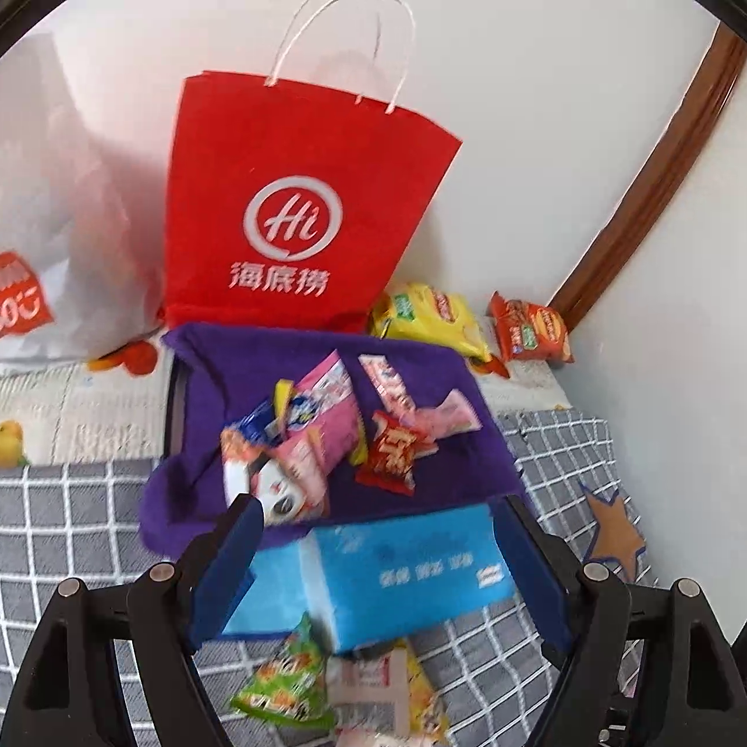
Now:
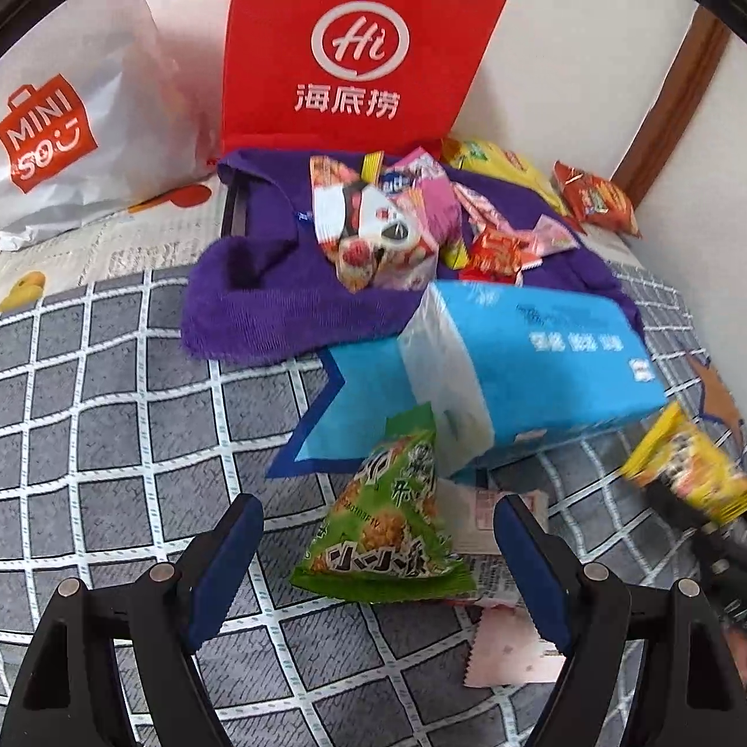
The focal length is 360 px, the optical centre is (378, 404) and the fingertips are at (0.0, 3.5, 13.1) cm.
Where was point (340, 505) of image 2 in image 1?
[262, 676]
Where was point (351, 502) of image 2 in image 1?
[269, 678]
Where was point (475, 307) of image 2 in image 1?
[340, 557]
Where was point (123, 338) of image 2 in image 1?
[98, 527]
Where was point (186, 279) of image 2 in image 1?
[138, 478]
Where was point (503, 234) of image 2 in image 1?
[401, 433]
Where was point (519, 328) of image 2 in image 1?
[372, 571]
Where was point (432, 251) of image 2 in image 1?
[315, 505]
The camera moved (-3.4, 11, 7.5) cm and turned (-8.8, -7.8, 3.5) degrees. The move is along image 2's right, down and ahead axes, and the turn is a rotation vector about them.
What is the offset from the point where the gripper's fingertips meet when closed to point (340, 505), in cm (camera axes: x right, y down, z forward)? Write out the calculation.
In image 1: (262, 676)
Lens distortion: too large to triangulate
Depth by eye ≈ 13.0 cm
Right of the camera ≈ -1.4 cm
Down from the camera ≈ 3.8 cm
Offset = (right, down, depth) − fingertips = (-1.4, 3.8, 13.0) − (0.0, 3.5, 13.1) = (-1.4, 0.3, -0.1) cm
If I closed now, would that point be between the fingertips? yes
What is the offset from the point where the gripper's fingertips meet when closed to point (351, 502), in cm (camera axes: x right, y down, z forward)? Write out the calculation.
In image 1: (269, 678)
Lens distortion: too large to triangulate
Depth by eye ≈ 12.7 cm
Right of the camera ≈ -1.0 cm
Down from the camera ≈ 3.6 cm
Offset = (right, down, depth) − fingertips = (-1.0, 3.6, 12.7) − (0.0, 3.5, 13.1) = (-1.0, 0.1, -0.4) cm
If I closed now, would that point be between the fingertips? yes
